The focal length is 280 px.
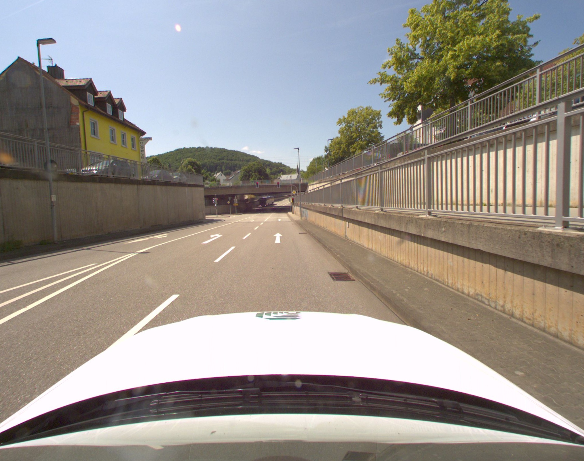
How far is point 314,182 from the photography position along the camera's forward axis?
4882cm

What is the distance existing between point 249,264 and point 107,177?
496 inches

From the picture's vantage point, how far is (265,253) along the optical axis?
357 inches

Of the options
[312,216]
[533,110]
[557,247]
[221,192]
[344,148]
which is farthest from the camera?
[221,192]

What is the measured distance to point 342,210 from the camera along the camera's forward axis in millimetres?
11740

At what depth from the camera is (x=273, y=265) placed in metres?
7.30

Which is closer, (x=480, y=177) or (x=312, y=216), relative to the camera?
(x=480, y=177)

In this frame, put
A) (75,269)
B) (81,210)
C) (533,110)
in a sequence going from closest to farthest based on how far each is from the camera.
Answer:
(533,110), (75,269), (81,210)

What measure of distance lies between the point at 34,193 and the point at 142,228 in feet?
29.0

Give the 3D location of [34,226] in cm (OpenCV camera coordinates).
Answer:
(-1034, -16, 1042)

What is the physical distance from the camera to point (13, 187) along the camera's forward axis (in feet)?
31.1

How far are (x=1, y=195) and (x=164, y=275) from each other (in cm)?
827

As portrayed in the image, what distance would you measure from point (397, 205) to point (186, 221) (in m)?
25.7

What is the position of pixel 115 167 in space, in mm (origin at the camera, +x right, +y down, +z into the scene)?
(-10789, -3803, 15883)

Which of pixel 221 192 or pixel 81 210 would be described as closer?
pixel 81 210

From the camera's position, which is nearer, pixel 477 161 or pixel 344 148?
pixel 477 161

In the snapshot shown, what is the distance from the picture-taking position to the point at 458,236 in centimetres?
424

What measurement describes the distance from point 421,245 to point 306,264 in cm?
294

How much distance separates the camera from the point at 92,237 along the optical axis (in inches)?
529

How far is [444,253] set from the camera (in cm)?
480

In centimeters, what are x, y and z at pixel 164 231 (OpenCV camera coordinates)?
(-871, 7, 1824)

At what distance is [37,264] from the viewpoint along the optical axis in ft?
24.5

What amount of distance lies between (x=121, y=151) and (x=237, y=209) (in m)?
44.4
